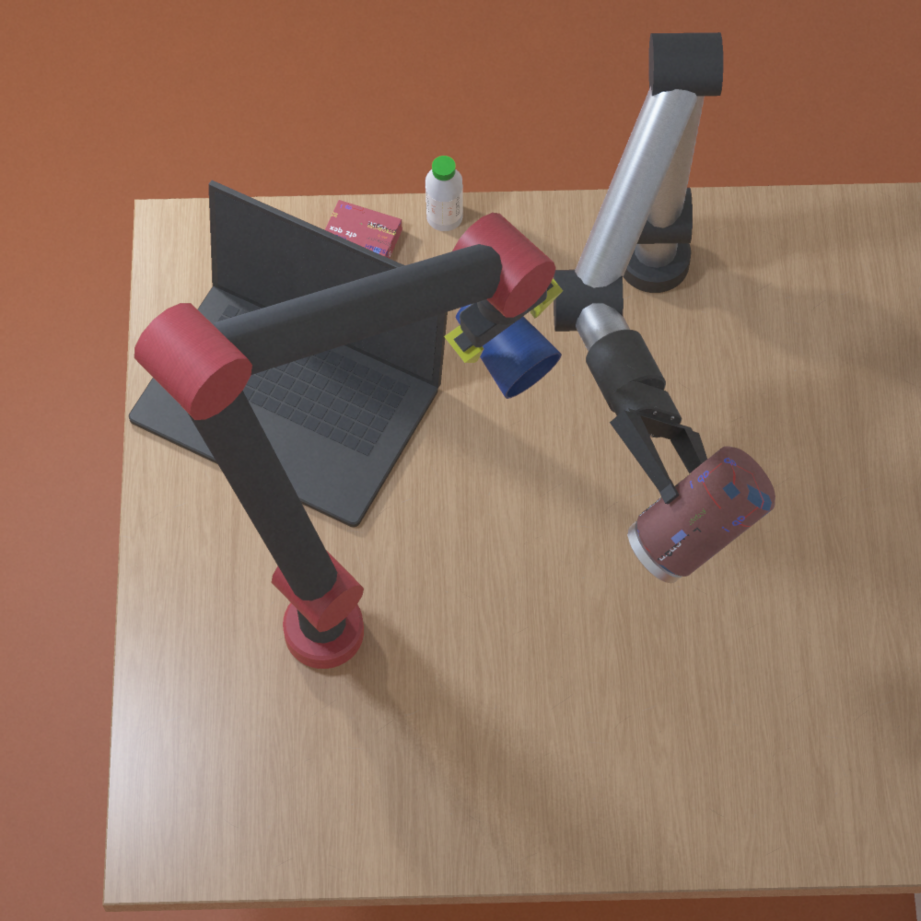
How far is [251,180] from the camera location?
4.038 metres

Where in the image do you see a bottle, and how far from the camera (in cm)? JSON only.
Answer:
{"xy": [444, 194], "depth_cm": 313.1}

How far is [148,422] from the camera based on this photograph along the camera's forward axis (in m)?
3.067

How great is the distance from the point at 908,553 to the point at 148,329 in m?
1.176

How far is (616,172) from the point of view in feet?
9.000

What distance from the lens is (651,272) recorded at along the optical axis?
3136 mm

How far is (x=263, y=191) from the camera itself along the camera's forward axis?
13.215ft

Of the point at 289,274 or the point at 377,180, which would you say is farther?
the point at 377,180

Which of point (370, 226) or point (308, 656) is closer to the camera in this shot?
point (308, 656)

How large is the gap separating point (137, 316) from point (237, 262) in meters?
0.160

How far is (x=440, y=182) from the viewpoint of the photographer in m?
3.120

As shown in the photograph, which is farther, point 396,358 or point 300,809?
point 396,358

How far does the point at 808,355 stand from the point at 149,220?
2.880ft

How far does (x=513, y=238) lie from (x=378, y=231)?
75.1cm

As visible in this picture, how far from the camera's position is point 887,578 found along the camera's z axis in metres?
2.977

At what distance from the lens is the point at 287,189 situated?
4.029 meters

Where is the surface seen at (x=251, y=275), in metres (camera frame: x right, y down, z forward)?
(-0.264, -0.234, 3.096)

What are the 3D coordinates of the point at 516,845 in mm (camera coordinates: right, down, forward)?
(64, 446, 2826)
